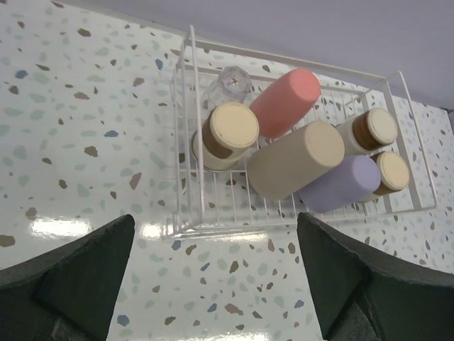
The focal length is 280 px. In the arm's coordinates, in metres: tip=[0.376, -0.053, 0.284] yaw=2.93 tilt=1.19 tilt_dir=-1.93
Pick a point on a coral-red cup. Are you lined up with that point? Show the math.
Coral-red cup: pixel (289, 99)
Spot straight below the gripper: (154, 247)
Error right in the image: about 0.146 m
Error up in the image: about 0.191 m
Image right, in the arm's axes = (cos(yaw), sin(yaw)) = (cos(2.93), sin(2.93)) = (-0.978, 0.210)
Image up, in the arm's axes = (-sin(yaw), cos(yaw)) = (-0.210, -0.978)
Move = error right * image right + error up * image up = 0.146 * (-0.978, 0.210) + 0.191 * (-0.210, -0.978) = (-0.183, -0.156) m
Target = tip + move = (0.376, -0.053) + (-0.183, -0.156) = (0.193, -0.209) m
Distance to move = sqrt((-0.183)^2 + (-0.156)^2) = 0.240 m
Lined up (within 0.02 m)? 0.240 >= 0.02, so no
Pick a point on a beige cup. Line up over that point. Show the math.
Beige cup: pixel (291, 163)
Spot straight below the gripper: (154, 247)
Error right in the image: about 0.141 m
Error up in the image: about 0.097 m
Image right, in the arm's axes = (cos(yaw), sin(yaw)) = (cos(2.93), sin(2.93)) = (-0.978, 0.210)
Image up, in the arm's axes = (-sin(yaw), cos(yaw)) = (-0.210, -0.978)
Move = error right * image right + error up * image up = 0.141 * (-0.978, 0.210) + 0.097 * (-0.210, -0.978) = (-0.158, -0.065) m
Target = tip + move = (0.376, -0.053) + (-0.158, -0.065) = (0.218, -0.118) m
Distance to move = sqrt((-0.158)^2 + (-0.065)^2) = 0.171 m
Lined up to begin with (within 0.02 m)? 0.171 >= 0.02, so no
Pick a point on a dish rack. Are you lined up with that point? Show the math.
Dish rack: pixel (218, 204)
Spot straight below the gripper: (154, 247)
Error right in the image: about 0.095 m
Error up in the image: about 0.069 m
Image right, in the arm's axes = (cos(yaw), sin(yaw)) = (cos(2.93), sin(2.93)) = (-0.978, 0.210)
Image up, in the arm's axes = (-sin(yaw), cos(yaw)) = (-0.210, -0.978)
Move = error right * image right + error up * image up = 0.095 * (-0.978, 0.210) + 0.069 * (-0.210, -0.978) = (-0.107, -0.048) m
Target = tip + move = (0.376, -0.053) + (-0.107, -0.048) = (0.269, -0.101) m
Distance to move = sqrt((-0.107)^2 + (-0.048)^2) = 0.117 m
Lined up (within 0.02 m)? 0.117 >= 0.02, so no
